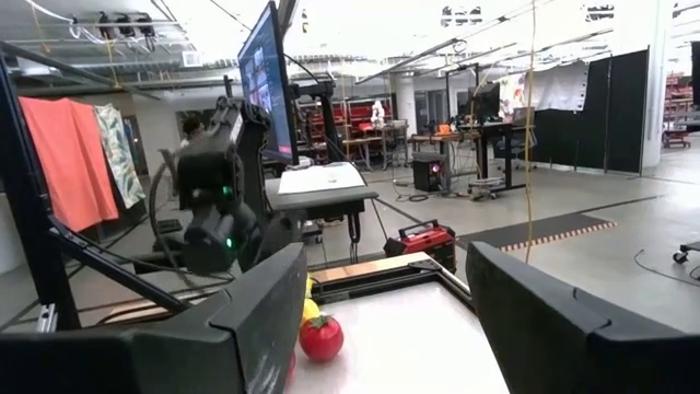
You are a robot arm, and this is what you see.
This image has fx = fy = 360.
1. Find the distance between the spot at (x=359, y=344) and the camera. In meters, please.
Approx. 0.614 meters
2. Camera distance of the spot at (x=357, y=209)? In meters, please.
Approx. 1.251 meters
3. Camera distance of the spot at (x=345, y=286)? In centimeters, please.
Approx. 83.0 centimeters
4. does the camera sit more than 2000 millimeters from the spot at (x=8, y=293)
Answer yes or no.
Yes
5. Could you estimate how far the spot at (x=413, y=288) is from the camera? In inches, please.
Approx. 31.8 inches
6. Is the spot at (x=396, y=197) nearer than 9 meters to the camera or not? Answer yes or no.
Yes
